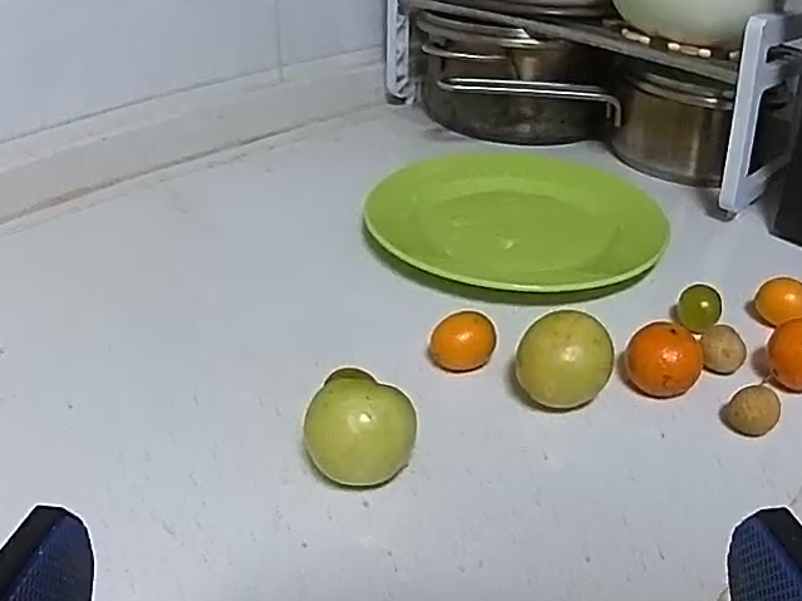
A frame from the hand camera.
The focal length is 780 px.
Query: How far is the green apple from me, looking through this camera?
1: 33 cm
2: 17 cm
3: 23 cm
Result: 1
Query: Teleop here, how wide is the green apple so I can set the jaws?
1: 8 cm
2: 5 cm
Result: 2
